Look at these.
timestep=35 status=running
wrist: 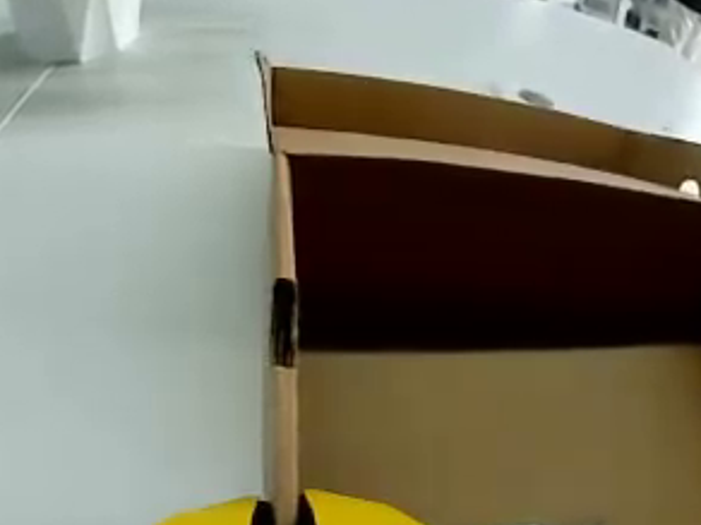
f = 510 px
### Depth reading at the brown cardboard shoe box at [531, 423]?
That's 0.216 m.

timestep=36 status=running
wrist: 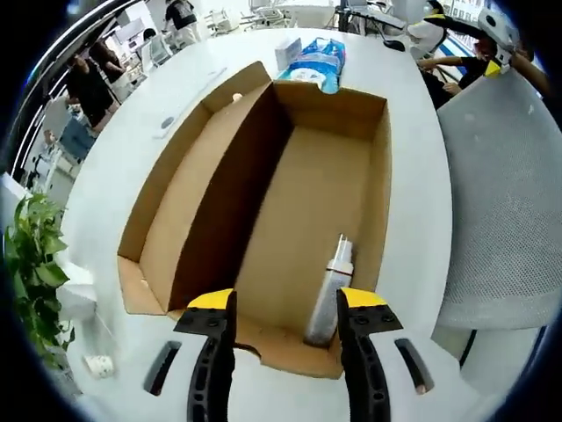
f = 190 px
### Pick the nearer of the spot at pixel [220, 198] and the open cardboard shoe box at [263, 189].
The spot at pixel [220, 198] is nearer the lens.

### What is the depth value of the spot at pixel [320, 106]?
That's 0.222 m.

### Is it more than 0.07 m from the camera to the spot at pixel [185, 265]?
yes

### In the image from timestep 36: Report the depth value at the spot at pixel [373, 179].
0.200 m.

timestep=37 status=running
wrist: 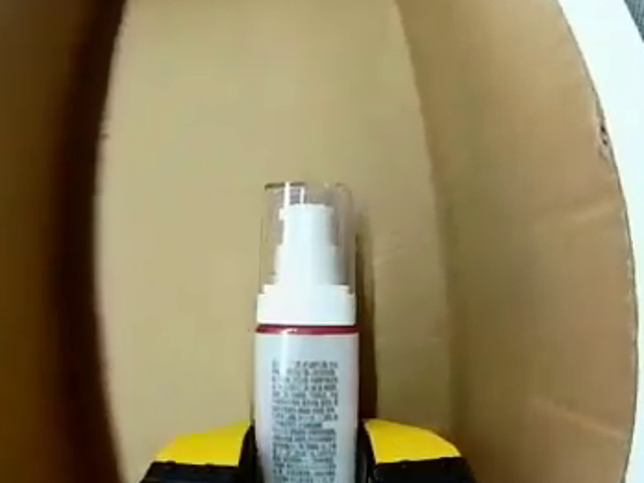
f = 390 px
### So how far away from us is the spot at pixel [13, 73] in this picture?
The camera is 0.099 m from the spot at pixel [13, 73].

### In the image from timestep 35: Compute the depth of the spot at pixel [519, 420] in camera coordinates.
About 0.215 m from the camera.

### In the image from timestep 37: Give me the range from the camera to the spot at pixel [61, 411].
Roughly 0.113 m.

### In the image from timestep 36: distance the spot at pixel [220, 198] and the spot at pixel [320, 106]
Straight line: 0.175 m.

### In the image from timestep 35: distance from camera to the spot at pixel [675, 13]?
The spot at pixel [675, 13] sits about 2.859 m away.

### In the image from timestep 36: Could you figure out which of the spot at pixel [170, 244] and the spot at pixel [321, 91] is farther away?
The spot at pixel [321, 91], by depth.

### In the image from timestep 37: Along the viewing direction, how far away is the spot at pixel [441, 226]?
The camera is 0.131 m from the spot at pixel [441, 226].

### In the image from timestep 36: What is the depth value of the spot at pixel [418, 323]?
Somewhere near 0.164 m.

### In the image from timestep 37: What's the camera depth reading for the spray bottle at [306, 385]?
Looks like 0.099 m.

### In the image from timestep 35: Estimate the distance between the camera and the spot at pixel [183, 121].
The camera is 0.369 m from the spot at pixel [183, 121].

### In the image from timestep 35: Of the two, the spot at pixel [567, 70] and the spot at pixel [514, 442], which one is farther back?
That's the spot at pixel [567, 70].

